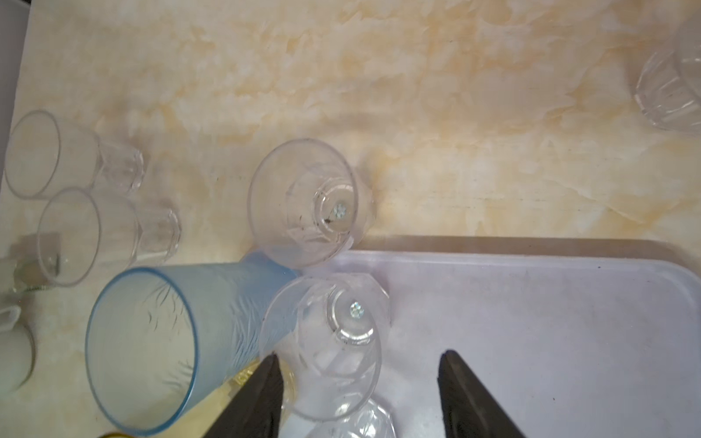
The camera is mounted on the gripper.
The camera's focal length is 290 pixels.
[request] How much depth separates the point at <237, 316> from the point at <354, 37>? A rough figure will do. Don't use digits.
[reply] Ten centimetres
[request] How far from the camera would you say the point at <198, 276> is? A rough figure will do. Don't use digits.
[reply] Eighteen centimetres
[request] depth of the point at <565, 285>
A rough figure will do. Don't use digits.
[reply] Twenty-two centimetres
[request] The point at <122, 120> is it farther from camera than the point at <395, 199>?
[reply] Yes
